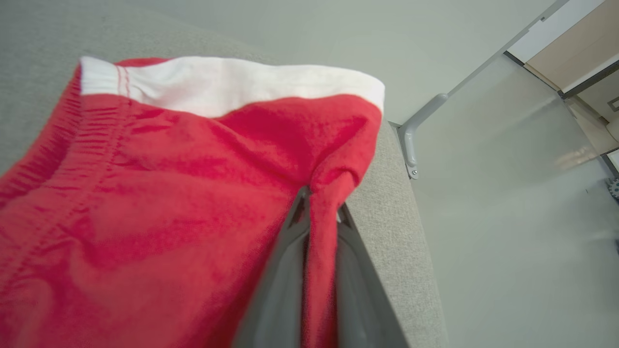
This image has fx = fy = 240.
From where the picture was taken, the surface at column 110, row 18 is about eighteen centimetres away.
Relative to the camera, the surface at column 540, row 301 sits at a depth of ninety-two centimetres.
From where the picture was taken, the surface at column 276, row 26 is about fifty-one centimetres away.
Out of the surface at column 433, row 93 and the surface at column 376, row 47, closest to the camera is the surface at column 376, row 47.
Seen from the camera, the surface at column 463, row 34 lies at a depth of fifty-four centimetres.
